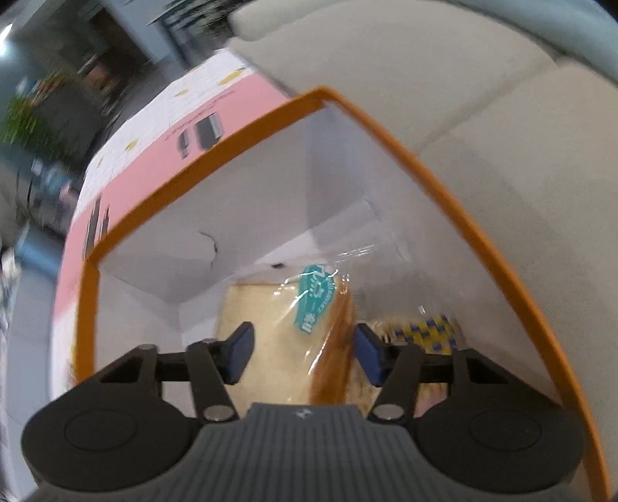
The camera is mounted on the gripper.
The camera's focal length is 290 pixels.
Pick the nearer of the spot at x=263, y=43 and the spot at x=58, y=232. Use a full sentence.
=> Looking at the spot at x=263, y=43 and the spot at x=58, y=232, what sits nearer the lens is the spot at x=263, y=43.
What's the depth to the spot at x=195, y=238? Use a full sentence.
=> The photo places the spot at x=195, y=238 at a depth of 20.3 cm.
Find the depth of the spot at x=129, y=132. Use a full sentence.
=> Relative to the camera, the spot at x=129, y=132 sits at a depth of 64.1 cm.
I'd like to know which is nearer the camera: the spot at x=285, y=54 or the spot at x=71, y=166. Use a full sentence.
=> Comparing the spot at x=285, y=54 with the spot at x=71, y=166, the nearer to the camera is the spot at x=285, y=54.
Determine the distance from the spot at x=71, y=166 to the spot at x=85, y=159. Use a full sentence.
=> The distance separating the spot at x=71, y=166 and the spot at x=85, y=159 is roughly 16.5 cm.
